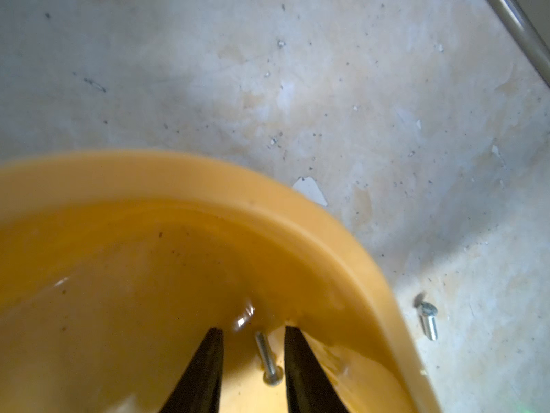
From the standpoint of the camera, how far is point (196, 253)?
0.10 meters

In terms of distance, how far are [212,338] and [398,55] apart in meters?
0.15

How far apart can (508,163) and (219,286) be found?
0.20 metres

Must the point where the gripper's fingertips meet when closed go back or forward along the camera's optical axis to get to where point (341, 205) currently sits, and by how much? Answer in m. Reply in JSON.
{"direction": "forward", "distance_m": 0.021}

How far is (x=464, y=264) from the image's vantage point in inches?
5.94

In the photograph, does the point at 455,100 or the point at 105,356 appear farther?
the point at 455,100

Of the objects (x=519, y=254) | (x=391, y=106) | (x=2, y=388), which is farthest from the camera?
(x=519, y=254)

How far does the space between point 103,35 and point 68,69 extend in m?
0.02

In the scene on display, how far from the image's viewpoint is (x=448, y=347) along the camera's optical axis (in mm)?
150

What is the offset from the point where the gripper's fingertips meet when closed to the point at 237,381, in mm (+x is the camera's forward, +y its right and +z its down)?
(6, -12, 22)

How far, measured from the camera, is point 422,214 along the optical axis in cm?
13.6

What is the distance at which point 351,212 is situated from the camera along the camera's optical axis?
0.12 m

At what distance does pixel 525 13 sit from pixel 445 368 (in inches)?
8.27

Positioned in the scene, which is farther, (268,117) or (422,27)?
(422,27)

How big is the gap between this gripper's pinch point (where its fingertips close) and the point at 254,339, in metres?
0.01

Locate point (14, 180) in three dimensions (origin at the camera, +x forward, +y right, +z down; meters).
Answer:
(0.076, -0.092, -0.009)

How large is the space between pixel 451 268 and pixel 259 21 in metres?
0.17

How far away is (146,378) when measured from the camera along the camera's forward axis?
0.10 metres

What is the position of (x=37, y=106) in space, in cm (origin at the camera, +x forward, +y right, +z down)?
(7.2, -7.9, -3.1)

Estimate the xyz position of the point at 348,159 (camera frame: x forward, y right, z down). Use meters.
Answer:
(0.117, 0.036, -0.022)

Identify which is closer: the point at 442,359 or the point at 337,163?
the point at 337,163

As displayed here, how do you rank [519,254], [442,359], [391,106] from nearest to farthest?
[391,106] < [442,359] < [519,254]

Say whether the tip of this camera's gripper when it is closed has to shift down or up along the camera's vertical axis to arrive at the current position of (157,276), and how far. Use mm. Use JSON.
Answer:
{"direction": "up", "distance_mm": 22}

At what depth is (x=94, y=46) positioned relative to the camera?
0.253 feet

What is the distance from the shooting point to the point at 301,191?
10.8 cm

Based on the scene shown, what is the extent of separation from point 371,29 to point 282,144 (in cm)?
7.3

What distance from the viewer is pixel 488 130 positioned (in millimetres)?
152
